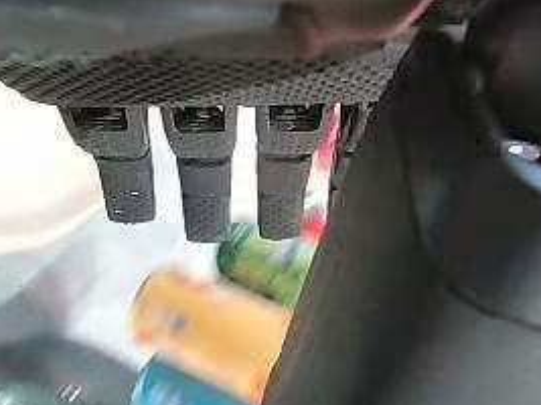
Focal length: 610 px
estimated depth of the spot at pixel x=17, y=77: 3.4 inches
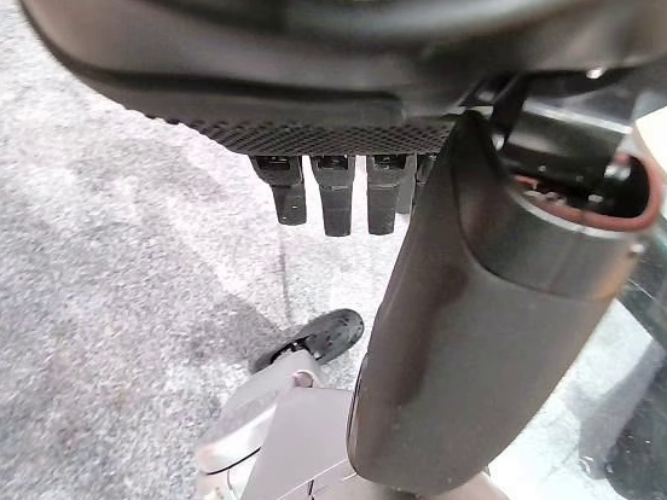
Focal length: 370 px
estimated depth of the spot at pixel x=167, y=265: 22.4 inches
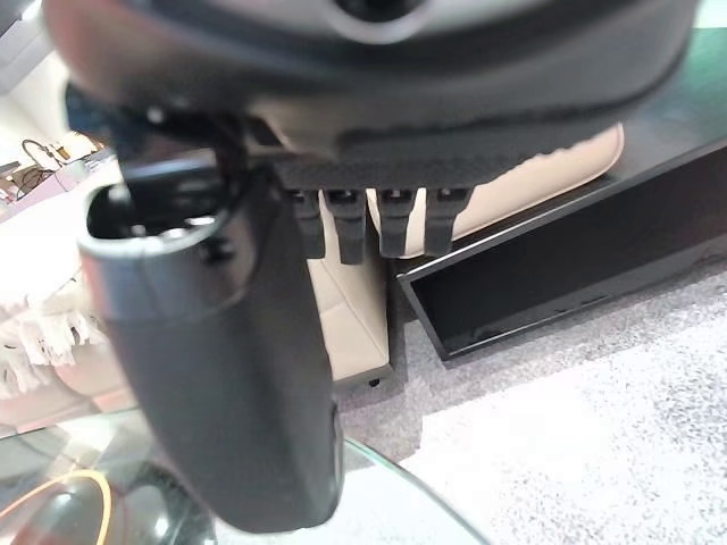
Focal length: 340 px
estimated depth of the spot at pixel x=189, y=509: 6.7 inches
